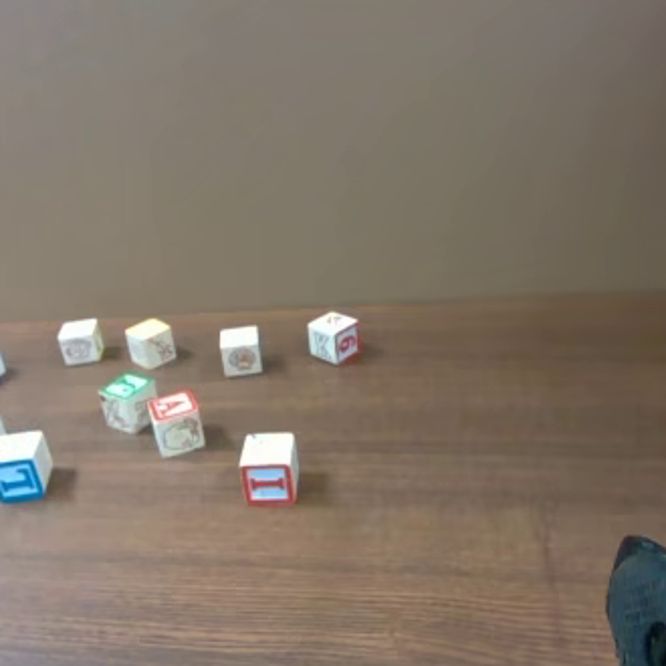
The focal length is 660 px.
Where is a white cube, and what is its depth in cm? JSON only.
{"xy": [79, 336], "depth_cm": 56.6}
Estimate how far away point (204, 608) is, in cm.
32.0
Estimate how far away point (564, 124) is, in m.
0.539
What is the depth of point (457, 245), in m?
0.596
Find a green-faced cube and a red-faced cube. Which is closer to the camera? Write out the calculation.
Green-faced cube: pixel (128, 392), depth: about 46.2 cm
Red-faced cube: pixel (267, 463), depth: about 37.4 cm
Depths: 37.4 < 46.2
Answer: red-faced cube
